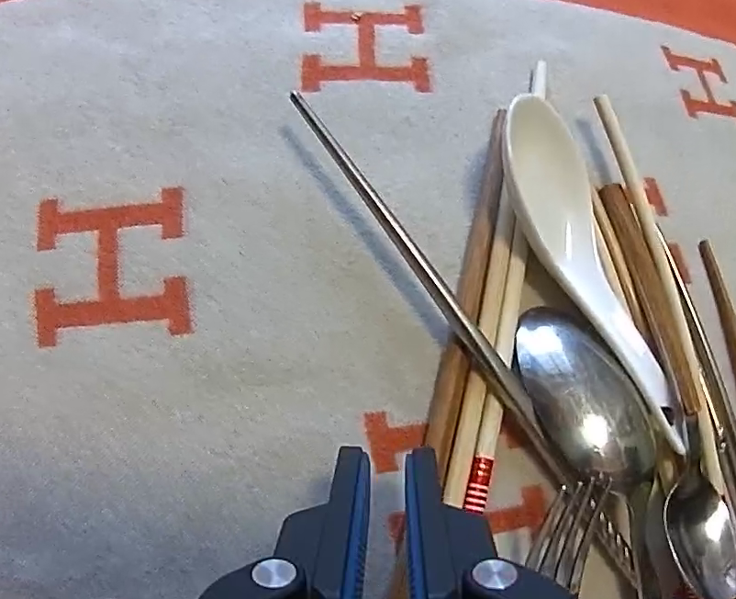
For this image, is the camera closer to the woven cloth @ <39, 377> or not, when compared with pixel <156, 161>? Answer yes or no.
yes

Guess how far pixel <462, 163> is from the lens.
around 183 millimeters

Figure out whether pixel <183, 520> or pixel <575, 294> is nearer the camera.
pixel <183, 520>

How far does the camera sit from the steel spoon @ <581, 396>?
around 154 millimeters

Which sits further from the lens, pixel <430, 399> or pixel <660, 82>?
pixel <660, 82>

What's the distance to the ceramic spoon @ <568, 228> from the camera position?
around 172 millimeters

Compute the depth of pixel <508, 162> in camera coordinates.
around 158 millimeters

